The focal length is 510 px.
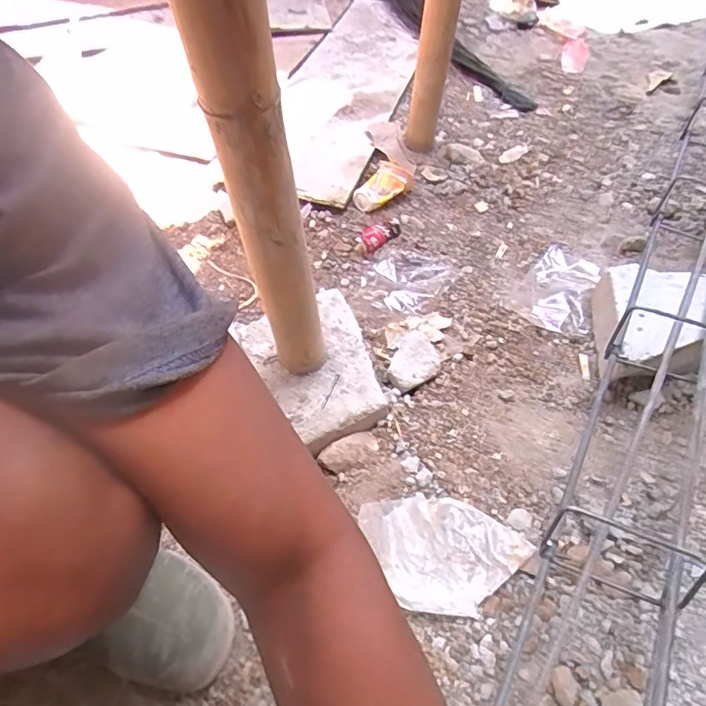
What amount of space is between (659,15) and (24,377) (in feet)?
5.05

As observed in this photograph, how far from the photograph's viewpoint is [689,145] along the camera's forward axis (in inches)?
34.28

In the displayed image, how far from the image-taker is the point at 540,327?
712mm

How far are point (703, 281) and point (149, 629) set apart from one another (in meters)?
0.74

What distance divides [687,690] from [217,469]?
527mm

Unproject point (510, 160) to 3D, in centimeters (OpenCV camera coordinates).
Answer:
(27.6, -33.8, 89.5)

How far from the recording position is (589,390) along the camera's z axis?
0.67 metres

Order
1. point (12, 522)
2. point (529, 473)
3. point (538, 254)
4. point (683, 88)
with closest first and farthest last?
point (12, 522)
point (529, 473)
point (538, 254)
point (683, 88)

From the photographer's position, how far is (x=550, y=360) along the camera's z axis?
0.69 metres

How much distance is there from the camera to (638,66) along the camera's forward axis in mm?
1039

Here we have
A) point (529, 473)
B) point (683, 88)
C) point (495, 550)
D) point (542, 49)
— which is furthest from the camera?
point (542, 49)

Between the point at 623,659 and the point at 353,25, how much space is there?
1291 mm

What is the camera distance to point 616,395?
0.66 metres

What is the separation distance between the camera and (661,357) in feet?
1.94

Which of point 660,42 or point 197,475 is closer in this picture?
point 197,475

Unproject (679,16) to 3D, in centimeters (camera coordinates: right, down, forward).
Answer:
(74.9, -77.2, 117.2)

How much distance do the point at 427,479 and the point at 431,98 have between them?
629 millimetres

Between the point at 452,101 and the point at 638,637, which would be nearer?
the point at 638,637

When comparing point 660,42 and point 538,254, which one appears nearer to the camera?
point 538,254

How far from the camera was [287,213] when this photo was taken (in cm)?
43.1

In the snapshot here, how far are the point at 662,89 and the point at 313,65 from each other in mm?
707

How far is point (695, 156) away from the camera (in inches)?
34.46

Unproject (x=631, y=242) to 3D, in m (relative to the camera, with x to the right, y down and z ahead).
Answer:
(0.437, -0.174, 0.802)
